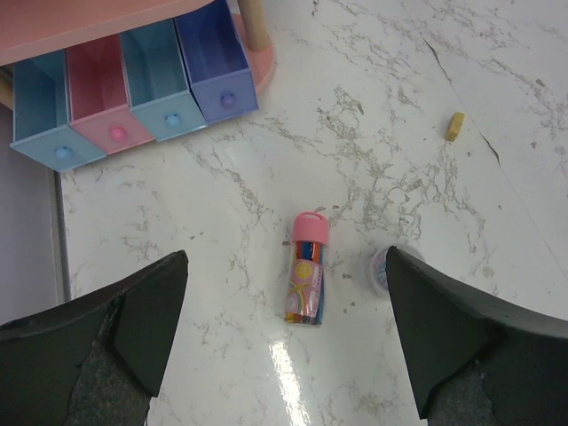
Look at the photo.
Question: By how much should the gripper move forward to bring its tips level with the round knob at (119, 135)? Tell me briefly.
Answer: Around 28 cm forward.

Question: If the end effector travels 87 cm straight along where it's pointed, does it stop short of the purple-blue drawer at (217, 67)? (yes/no)
Answer: no

Question: From the wrist camera, does the purple-blue drawer at (217, 67) show up left or right of the gripper? Tell me briefly.
Answer: Should be left.

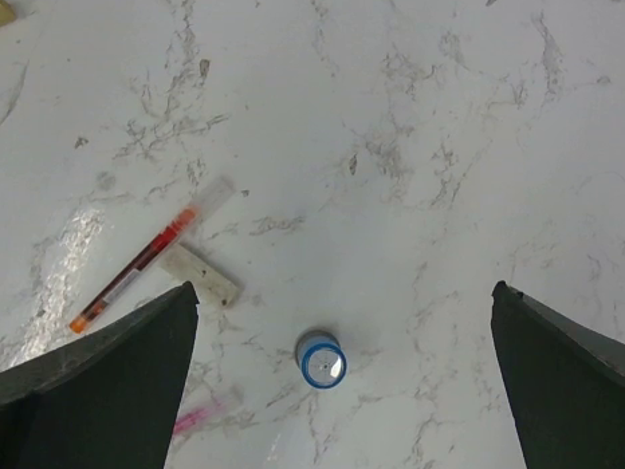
Question: By how much should the gripper move forward to bring its tips level with the pen at (207, 203)? Tell me briefly.
Answer: Around 18 cm forward.

Question: From the wrist camera, does the pen at (207, 203) show up left or right of the gripper? Tell me briefly.
Answer: Should be left.

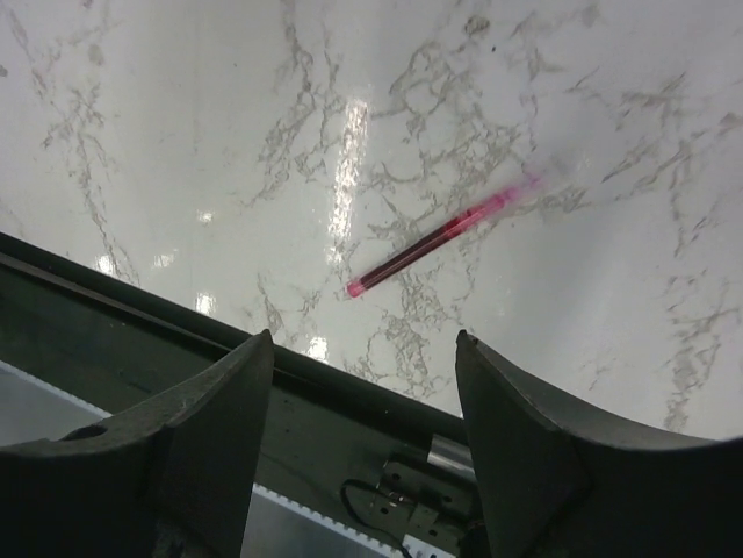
Question: By how much should the gripper move forward to bring its tips level with the red pen at (504, 198)? Tell me briefly.
Answer: Around 11 cm forward.

Question: From the wrist camera, does the red pen at (504, 198) show up left or right of the gripper? Tell me briefly.
Answer: Should be right.

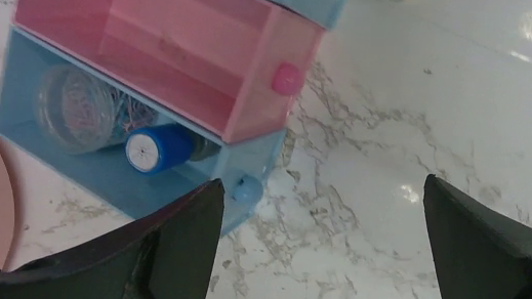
Question: By how much should the gripper move forward to bring its tips level with the light blue bin at (244, 164)? Tell me briefly.
Answer: Around 6 cm forward.

Question: From the wrist camera, does the light blue bin at (244, 164) show up left or right of the gripper? Tell me briefly.
Answer: Should be left.

